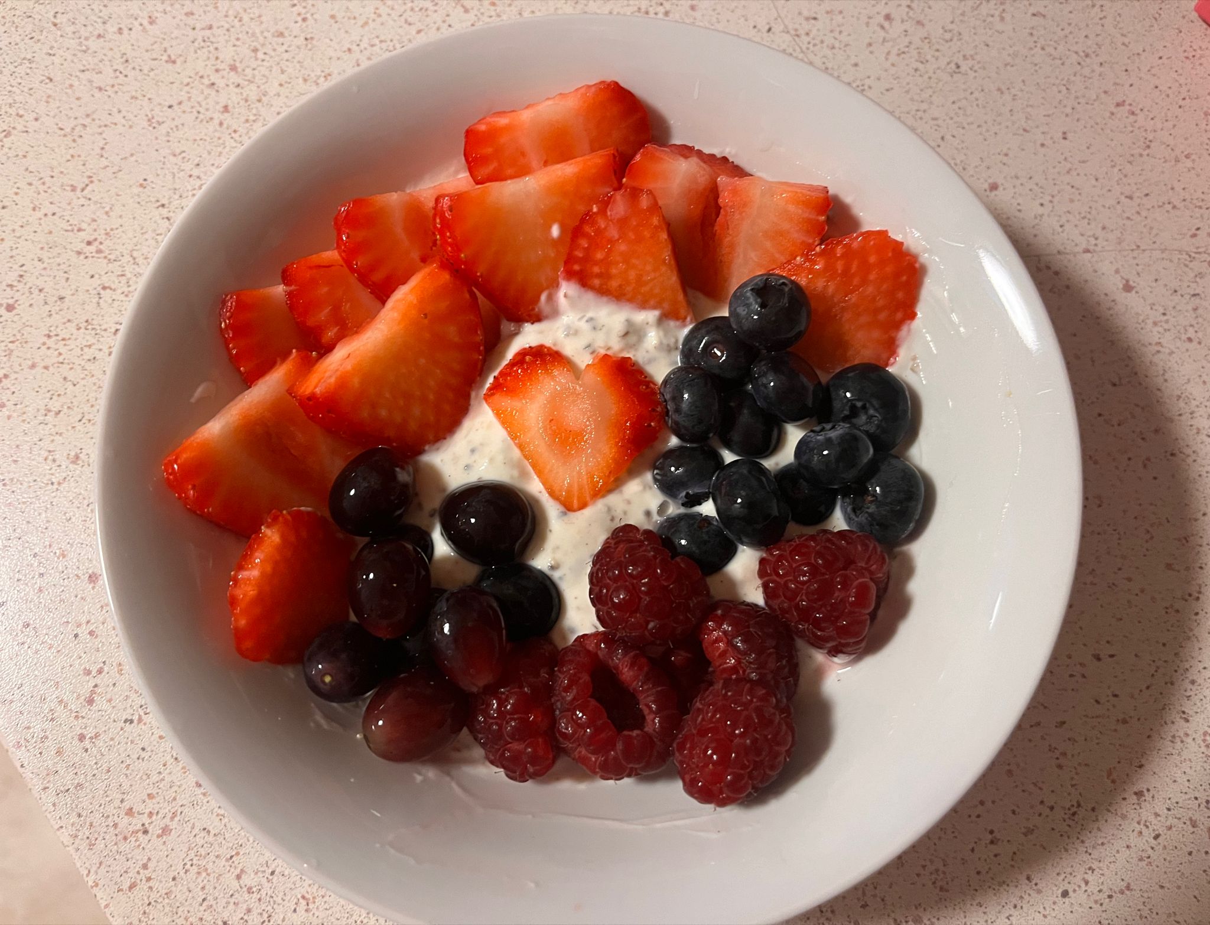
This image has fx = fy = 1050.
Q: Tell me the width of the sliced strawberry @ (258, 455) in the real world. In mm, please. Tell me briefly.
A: The sliced strawberry @ (258, 455) has a width of 30 millimetres.
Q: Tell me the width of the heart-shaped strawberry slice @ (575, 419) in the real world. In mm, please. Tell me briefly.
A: The heart-shaped strawberry slice @ (575, 419) has a width of 33 millimetres.
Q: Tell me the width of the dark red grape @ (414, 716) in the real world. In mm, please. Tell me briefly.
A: The dark red grape @ (414, 716) has a width of 15 millimetres.
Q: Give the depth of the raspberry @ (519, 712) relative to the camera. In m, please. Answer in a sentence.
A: The estimated depth of the raspberry @ (519, 712) from the camera is 0.191 metres.
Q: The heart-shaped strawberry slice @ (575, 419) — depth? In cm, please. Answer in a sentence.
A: The z-distance from the camera to the heart-shaped strawberry slice @ (575, 419) is 20.6 centimetres.
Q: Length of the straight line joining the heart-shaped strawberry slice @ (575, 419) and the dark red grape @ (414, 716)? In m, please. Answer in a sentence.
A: The real-world distance between the heart-shaped strawberry slice @ (575, 419) and the dark red grape @ (414, 716) is approximately 0.064 metres.
